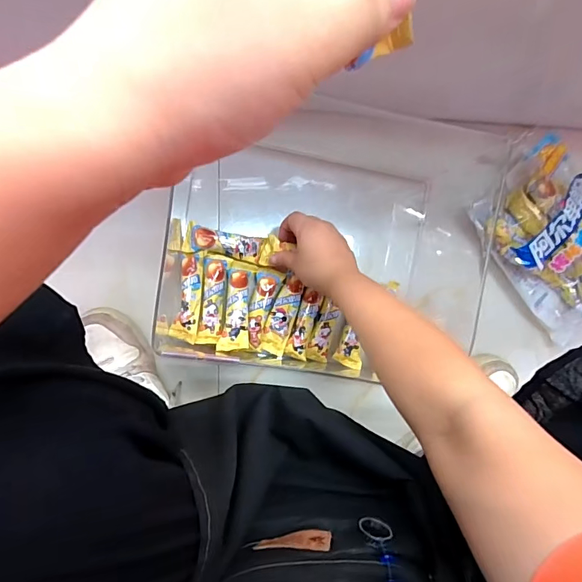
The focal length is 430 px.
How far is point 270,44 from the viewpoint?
0.113 meters

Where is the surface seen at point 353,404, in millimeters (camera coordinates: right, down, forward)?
(84, 161, 592)

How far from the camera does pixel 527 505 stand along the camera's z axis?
233 millimetres

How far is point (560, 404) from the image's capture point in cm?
41.4

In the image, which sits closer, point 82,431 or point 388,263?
point 82,431

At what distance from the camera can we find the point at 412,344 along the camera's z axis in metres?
0.346

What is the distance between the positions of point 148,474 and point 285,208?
393mm

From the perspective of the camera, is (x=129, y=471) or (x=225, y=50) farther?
(x=129, y=471)

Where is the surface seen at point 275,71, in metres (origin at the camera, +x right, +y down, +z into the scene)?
(-0.005, -0.055, 0.116)

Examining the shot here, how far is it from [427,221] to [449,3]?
1.082 feet

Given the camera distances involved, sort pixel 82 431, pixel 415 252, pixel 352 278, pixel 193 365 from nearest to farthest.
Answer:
1. pixel 82 431
2. pixel 352 278
3. pixel 193 365
4. pixel 415 252

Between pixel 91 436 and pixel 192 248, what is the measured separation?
309 millimetres

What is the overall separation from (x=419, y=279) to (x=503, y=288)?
12.2cm

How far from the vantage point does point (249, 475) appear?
0.336 m

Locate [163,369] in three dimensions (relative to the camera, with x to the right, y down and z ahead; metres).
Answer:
(-0.163, 0.102, 0.533)

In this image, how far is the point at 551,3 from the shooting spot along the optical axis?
0.616 m

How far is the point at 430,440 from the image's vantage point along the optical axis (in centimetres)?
31.5

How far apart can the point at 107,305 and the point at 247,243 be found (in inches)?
7.61

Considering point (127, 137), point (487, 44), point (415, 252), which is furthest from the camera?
point (487, 44)

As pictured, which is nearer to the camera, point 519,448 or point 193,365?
point 519,448

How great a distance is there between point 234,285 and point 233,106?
1.386 feet

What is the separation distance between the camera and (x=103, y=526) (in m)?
0.236

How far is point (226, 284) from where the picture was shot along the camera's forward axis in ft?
1.740
